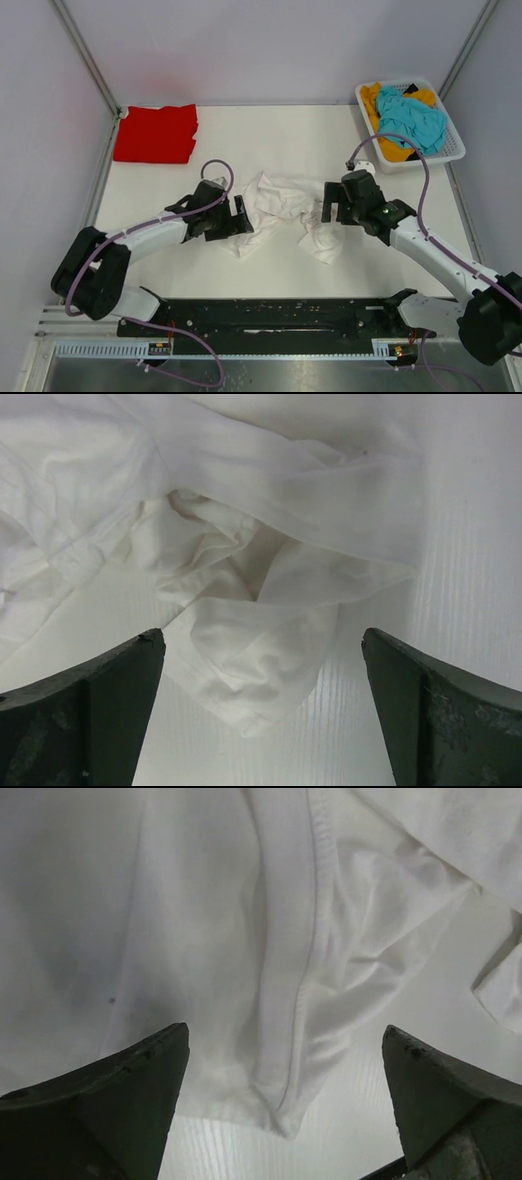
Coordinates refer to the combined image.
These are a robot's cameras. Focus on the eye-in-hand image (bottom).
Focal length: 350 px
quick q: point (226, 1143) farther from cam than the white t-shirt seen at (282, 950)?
Yes.
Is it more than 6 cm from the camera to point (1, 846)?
Yes.
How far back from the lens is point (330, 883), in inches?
Around 6.4 in.
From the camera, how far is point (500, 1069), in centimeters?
Around 30.4 cm.
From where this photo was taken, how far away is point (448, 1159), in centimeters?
Around 8.3 cm.
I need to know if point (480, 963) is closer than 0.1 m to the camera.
No.
